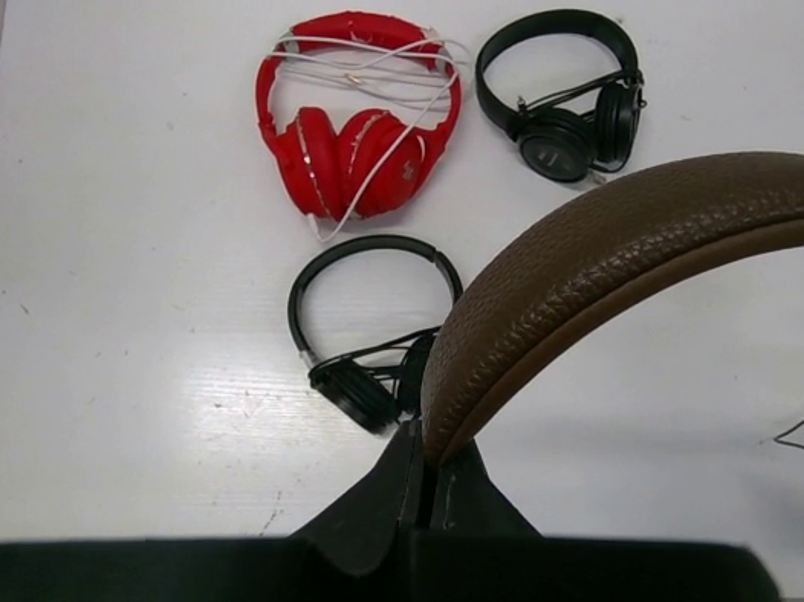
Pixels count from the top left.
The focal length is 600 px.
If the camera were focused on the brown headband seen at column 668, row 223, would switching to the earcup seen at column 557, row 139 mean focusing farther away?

Yes

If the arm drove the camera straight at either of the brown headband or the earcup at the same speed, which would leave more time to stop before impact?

The earcup

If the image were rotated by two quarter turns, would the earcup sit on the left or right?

Left

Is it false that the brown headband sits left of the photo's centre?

Yes

